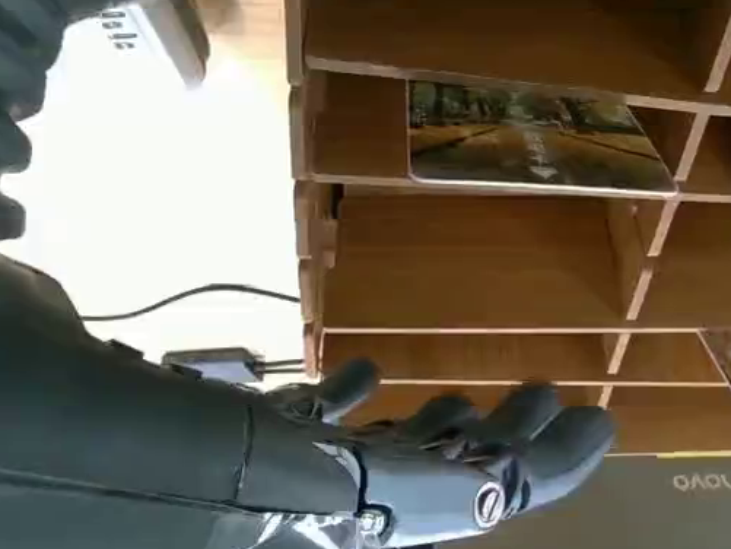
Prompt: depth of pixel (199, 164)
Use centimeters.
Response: 30.4 centimeters

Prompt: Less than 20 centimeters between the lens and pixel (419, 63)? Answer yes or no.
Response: yes

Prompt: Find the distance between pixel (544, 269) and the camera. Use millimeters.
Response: 205 millimeters

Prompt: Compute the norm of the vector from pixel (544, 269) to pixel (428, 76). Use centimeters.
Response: 8.7 centimeters

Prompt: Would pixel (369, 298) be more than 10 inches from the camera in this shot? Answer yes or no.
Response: no

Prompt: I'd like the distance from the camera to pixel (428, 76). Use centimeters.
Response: 14.6 centimeters

